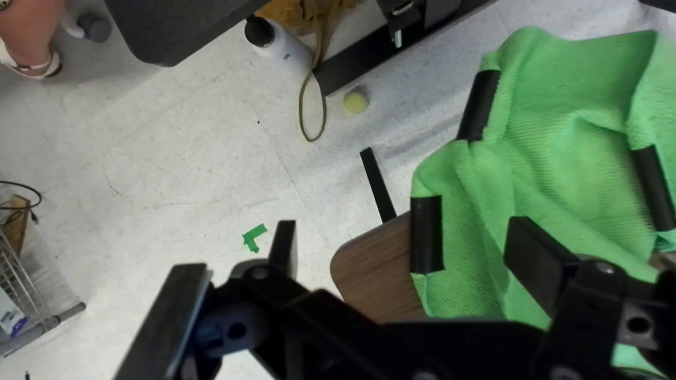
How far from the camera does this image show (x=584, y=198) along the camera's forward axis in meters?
0.21

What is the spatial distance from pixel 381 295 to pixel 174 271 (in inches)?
6.97

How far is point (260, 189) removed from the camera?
3.230 feet

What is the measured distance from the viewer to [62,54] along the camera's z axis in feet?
3.49

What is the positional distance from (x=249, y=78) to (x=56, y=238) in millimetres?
756

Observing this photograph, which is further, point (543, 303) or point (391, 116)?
point (391, 116)

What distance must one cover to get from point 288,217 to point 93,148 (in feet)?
1.95

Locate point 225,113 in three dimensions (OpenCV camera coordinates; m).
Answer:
(-0.286, -0.194, 0.983)

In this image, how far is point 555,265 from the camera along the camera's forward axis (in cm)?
12.7

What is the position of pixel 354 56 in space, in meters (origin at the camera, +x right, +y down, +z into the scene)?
(0.036, -0.303, 0.878)

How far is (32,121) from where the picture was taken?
3.627ft

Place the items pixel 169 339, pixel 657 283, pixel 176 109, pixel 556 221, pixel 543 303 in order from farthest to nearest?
pixel 176 109 > pixel 556 221 > pixel 543 303 > pixel 657 283 > pixel 169 339

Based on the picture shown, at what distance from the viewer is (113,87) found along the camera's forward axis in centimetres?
104.5

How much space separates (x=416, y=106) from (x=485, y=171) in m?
0.70

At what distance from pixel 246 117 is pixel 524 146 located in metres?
0.84

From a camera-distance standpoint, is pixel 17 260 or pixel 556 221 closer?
pixel 556 221

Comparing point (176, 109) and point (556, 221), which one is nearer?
point (556, 221)

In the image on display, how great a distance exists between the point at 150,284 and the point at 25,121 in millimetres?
593

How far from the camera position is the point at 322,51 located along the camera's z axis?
0.91 meters

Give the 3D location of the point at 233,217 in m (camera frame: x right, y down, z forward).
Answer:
(-0.274, 0.072, 1.011)

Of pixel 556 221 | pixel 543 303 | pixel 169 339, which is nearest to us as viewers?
pixel 169 339

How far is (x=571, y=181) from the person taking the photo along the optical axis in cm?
21.2

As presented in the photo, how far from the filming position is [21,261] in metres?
1.17
